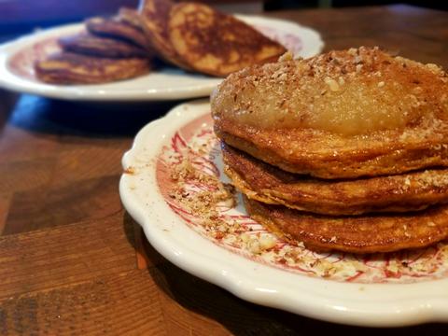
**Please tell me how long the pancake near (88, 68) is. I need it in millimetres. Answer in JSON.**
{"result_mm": 100}

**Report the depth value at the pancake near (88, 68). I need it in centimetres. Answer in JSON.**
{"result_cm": 59.5}

